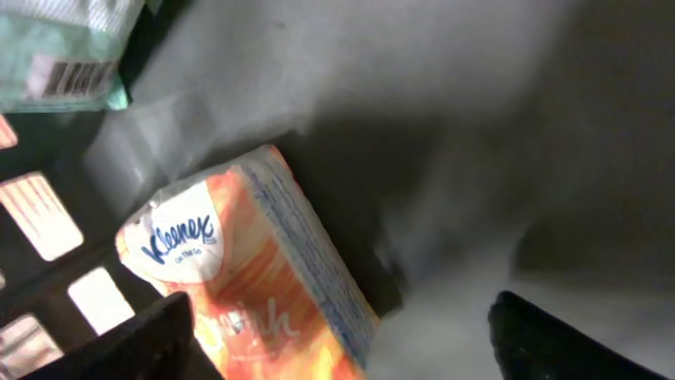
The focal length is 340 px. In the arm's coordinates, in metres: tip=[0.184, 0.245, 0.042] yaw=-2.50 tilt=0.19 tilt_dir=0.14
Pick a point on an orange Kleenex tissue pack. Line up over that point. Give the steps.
Orange Kleenex tissue pack: pixel (243, 285)
Spot straight below the gripper: (338, 305)
Gap right in the image ≈ -0.025 m
Gap up in the image ≈ 0.008 m
Image right, in the arm's axes = (cos(yaw), sin(yaw)) = (cos(-2.50), sin(-2.50)) = (-0.801, -0.598)
Image up, in the arm's axes = (-sin(yaw), cos(yaw)) = (0.598, -0.801)
Move = gap right × image right + gap up × image up = -0.025 × (-0.801, -0.598) + 0.008 × (0.598, -0.801) = (0.025, 0.009) m
New position = tip + move = (0.184, 0.245) + (0.025, 0.009) = (0.209, 0.254) m
Length of the move = √(0.025² + 0.009²) = 0.027 m
Lined up before the move (within 0.02 m)? 0.027 ≥ 0.02, so no
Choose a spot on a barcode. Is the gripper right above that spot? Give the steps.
Barcode: pixel (82, 79)
Spot straight below the gripper: (338, 305)
Gap right in the image ≈ -0.068 m
Gap up in the image ≈ 0.059 m
Image right, in the arm's axes = (cos(yaw), sin(yaw)) = (cos(-2.50), sin(-2.50)) = (-0.801, -0.598)
Image up, in the arm's axes = (-sin(yaw), cos(yaw)) = (0.598, -0.801)
Move = gap right × image right + gap up × image up = -0.068 × (-0.801, -0.598) + 0.059 × (0.598, -0.801) = (0.090, -0.007) m
New position = tip + move = (0.184, 0.245) + (0.090, -0.007) = (0.274, 0.238) m
Length of the move = √(0.090² + (-0.007)²) = 0.090 m
Lined up (within 0.02 m)? 0.090 ≥ 0.02, so no
